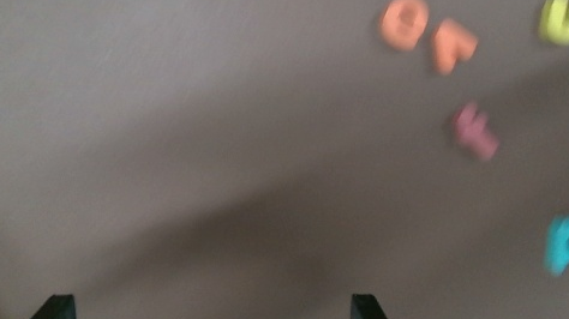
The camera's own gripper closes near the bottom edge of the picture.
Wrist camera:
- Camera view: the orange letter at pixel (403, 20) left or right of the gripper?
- Right
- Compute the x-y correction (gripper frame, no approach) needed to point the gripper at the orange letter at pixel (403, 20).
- 3.9 inches to the right; 4.5 inches up
